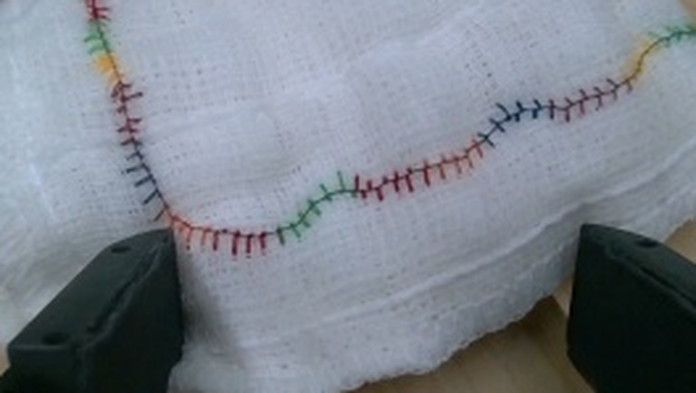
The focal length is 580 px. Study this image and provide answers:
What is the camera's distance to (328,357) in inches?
3.41

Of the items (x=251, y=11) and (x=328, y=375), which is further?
(x=251, y=11)

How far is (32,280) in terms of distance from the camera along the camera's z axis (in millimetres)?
85

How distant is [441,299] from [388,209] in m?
0.02

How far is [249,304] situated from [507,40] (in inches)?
2.57

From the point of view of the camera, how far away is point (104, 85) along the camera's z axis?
0.341 feet

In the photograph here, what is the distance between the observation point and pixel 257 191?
9.8 centimetres

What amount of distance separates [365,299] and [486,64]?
0.05 meters

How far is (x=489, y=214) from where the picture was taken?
9.9cm

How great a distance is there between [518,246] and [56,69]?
0.08 m

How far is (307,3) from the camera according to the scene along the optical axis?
107mm

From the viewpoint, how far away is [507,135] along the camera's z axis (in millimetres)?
102

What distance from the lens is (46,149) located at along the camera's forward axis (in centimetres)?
8.8

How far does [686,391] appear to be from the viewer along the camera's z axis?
6.6 cm

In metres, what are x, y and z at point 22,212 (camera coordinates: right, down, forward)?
(-0.049, 0.002, 0.084)

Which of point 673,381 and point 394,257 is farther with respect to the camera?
point 394,257

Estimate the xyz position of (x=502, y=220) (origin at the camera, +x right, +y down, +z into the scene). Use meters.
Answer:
(0.026, 0.004, 0.099)

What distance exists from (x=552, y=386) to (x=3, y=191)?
0.10m

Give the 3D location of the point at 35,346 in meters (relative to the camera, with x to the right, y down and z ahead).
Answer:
(-0.032, 0.015, 0.057)
